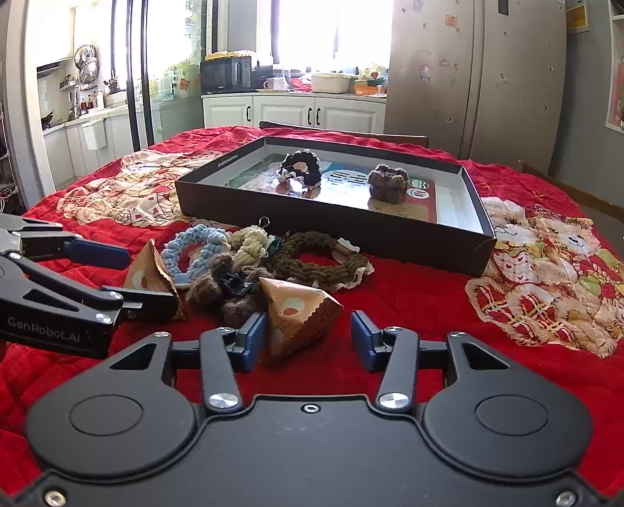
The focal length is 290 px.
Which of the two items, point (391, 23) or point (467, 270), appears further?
point (391, 23)

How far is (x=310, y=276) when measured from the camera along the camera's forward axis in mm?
205

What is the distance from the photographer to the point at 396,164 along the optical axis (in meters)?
0.405

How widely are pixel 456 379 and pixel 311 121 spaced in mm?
1897

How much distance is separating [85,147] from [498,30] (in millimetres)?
3659

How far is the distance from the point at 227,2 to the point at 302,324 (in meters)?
2.714

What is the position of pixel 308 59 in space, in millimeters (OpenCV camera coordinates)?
(-13, -1457, 1941)

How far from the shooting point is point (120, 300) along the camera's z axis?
4.72 inches

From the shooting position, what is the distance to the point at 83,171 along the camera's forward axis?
2576 millimetres

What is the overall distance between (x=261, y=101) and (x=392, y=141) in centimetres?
144.1

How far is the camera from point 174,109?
189.4cm

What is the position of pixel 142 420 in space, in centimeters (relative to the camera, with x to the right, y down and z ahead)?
(-3.4, 3.5, 4.3)

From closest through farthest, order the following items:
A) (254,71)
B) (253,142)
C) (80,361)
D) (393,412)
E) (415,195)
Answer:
(393,412)
(80,361)
(415,195)
(253,142)
(254,71)

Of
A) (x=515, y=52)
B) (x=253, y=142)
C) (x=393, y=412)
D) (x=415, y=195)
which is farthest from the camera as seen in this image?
(x=515, y=52)

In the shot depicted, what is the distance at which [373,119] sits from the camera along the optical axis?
64.03 inches

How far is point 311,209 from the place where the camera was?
0.813ft

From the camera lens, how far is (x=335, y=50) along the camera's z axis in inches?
72.27

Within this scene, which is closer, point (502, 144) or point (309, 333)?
point (309, 333)

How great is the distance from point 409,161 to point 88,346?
0.423 meters

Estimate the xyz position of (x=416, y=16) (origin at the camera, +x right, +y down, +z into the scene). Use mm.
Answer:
(485, -1049, 954)

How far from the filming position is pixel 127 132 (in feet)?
6.743

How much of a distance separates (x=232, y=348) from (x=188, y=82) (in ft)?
7.939

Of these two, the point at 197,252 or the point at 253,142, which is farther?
the point at 253,142
